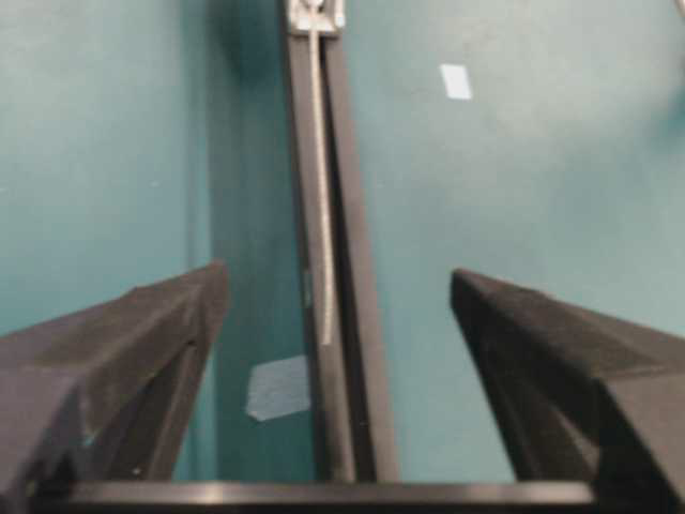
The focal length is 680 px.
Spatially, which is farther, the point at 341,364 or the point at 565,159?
the point at 565,159

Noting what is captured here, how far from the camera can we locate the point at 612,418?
88 millimetres

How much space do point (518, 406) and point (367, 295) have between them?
0.075 meters

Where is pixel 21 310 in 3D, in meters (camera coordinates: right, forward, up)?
(-0.097, 0.213, -0.018)

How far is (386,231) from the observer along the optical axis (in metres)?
0.252

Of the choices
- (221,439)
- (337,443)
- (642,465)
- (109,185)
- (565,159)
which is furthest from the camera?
(565,159)

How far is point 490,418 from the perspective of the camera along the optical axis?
8.98 inches

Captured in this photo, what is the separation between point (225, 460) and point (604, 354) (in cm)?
13.8

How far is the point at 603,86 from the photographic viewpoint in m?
0.308

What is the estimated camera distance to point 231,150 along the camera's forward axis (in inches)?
10.02

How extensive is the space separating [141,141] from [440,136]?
11.7 centimetres

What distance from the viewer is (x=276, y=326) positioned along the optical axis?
22.8 centimetres

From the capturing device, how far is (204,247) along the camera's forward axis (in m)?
0.235

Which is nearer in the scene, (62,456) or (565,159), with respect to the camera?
(62,456)

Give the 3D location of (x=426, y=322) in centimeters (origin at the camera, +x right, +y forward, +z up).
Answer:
(3.3, 23.9, -2.5)

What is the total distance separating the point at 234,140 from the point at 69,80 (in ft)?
0.215

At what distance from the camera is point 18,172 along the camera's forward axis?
23.3cm

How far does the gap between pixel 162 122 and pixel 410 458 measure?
14.9cm

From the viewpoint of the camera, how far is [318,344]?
0.193 m

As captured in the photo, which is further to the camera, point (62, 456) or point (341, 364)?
point (341, 364)

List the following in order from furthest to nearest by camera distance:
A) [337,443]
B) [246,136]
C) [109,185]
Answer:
[246,136] → [109,185] → [337,443]

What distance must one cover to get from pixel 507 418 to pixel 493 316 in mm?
20

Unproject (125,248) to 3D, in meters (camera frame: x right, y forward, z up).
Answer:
(-0.069, 0.229, 0.001)
